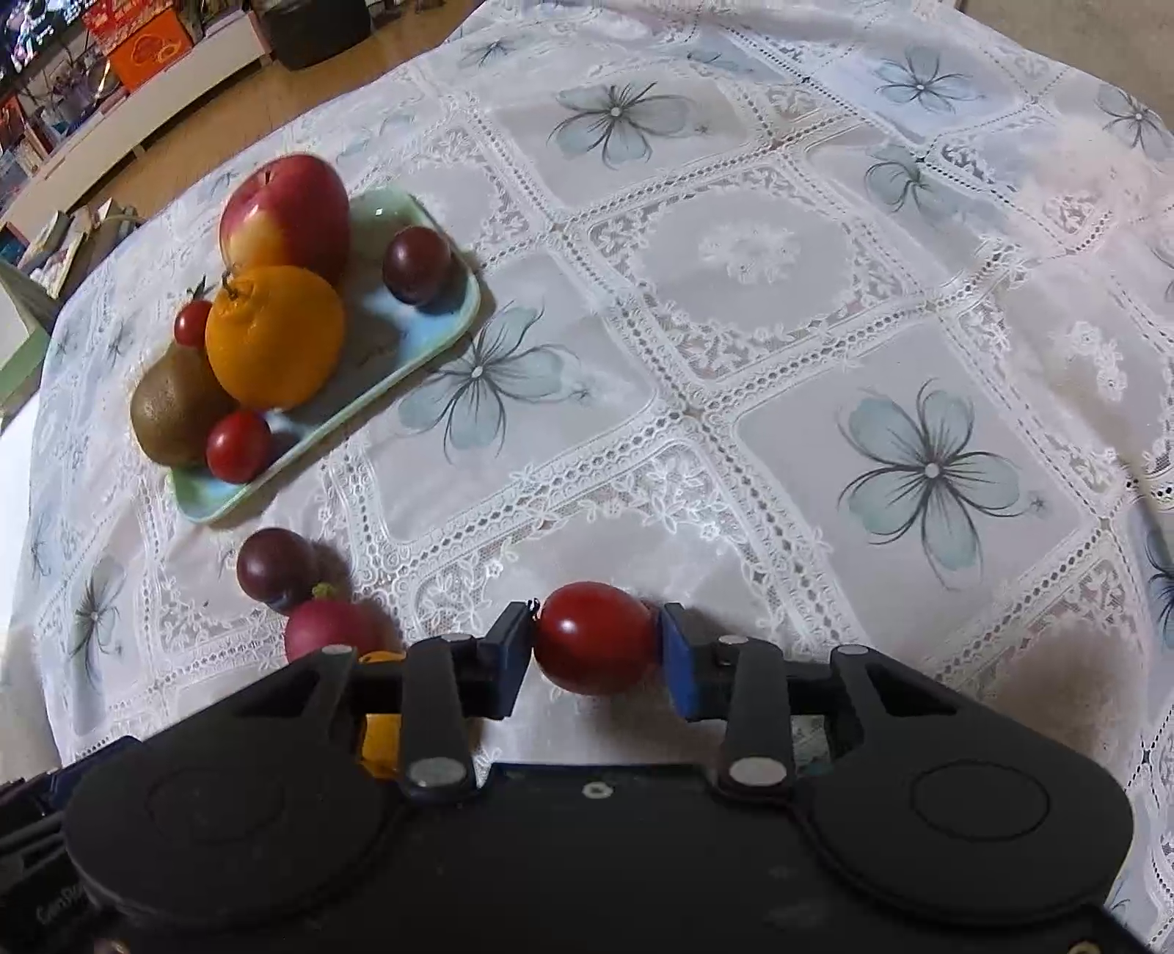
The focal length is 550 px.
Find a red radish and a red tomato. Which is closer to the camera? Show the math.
Red radish: at (328, 621), depth ≈ 16.5 cm
Red tomato: at (596, 643), depth ≈ 12.7 cm
Depths: 12.7 < 16.5
Closer: red tomato
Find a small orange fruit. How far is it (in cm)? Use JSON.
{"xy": [275, 329], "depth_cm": 19.0}
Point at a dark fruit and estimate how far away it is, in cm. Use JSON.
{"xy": [417, 260], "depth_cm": 22.3}
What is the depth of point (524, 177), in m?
0.266
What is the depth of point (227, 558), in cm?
20.9
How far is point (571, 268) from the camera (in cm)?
23.5
